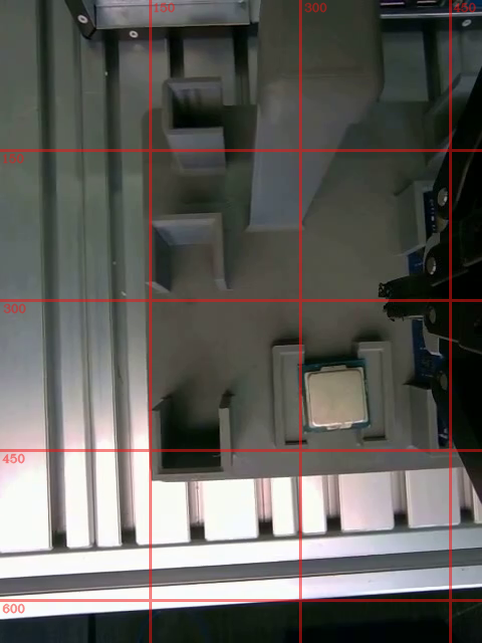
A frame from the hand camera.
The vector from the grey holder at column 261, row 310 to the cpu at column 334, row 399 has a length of 0.064 m.
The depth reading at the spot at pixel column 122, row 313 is 0.234 m.
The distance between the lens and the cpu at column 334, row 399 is 0.214 m.
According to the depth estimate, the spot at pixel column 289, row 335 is 0.229 m from the camera.
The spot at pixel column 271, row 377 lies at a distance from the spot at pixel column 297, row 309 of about 0.041 m.
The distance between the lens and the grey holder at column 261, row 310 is 0.229 m.
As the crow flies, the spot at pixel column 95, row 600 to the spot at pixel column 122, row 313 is 0.166 m.
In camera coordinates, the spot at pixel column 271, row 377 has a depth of 0.227 m.
